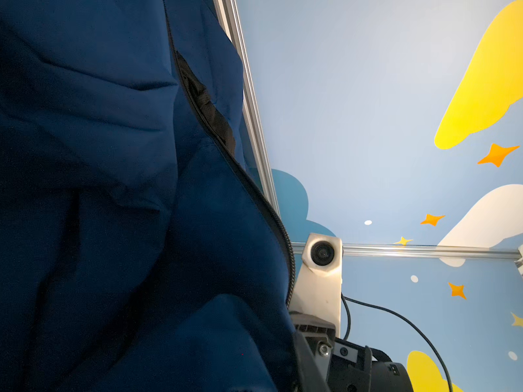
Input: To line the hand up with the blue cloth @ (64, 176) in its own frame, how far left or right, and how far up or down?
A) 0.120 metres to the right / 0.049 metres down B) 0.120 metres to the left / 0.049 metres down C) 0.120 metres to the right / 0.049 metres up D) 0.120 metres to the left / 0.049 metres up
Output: D
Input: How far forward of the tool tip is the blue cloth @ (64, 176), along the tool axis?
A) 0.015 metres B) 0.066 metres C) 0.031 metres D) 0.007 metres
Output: B
